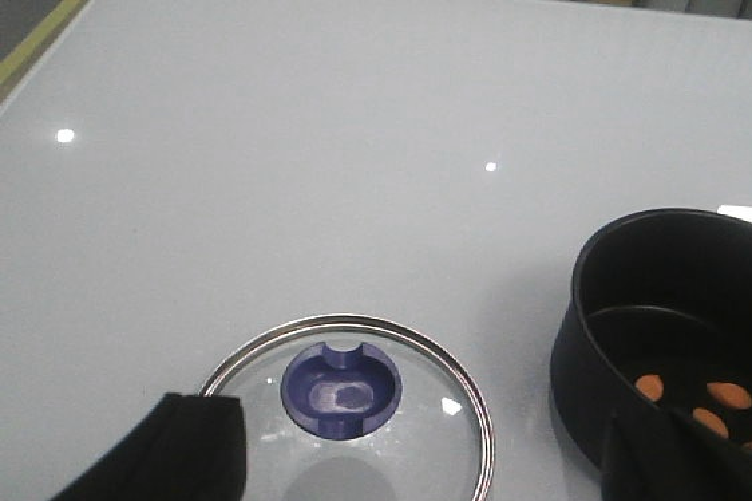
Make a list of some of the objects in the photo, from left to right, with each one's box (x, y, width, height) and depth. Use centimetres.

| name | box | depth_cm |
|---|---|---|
| orange almond | [634, 374, 31, 28] | 41.3 |
| orange almond | [692, 407, 37, 31] | 39.1 |

